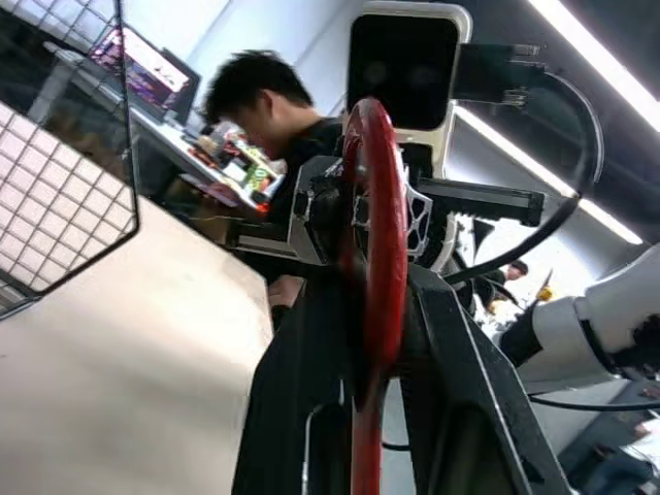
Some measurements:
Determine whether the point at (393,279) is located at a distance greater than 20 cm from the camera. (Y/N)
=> N.
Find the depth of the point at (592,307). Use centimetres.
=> 26.4
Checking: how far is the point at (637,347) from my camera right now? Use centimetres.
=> 23.8
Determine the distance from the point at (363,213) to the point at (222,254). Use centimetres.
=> 54.2
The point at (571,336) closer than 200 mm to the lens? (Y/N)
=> N.
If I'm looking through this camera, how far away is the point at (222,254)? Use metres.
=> 0.600
